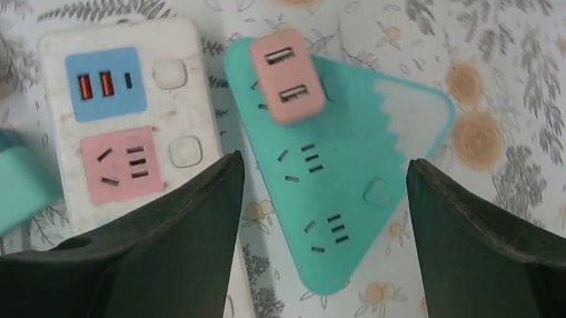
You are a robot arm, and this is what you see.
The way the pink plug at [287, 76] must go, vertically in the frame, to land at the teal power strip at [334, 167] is down.
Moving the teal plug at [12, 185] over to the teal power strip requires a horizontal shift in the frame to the right.
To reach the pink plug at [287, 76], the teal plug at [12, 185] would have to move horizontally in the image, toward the right.
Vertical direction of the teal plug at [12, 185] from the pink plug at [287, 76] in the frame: down
